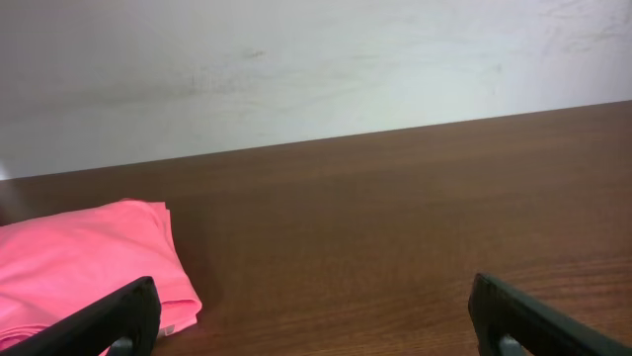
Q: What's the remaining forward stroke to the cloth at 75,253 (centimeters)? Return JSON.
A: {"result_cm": 15}
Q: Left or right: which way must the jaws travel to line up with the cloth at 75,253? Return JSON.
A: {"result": "left"}
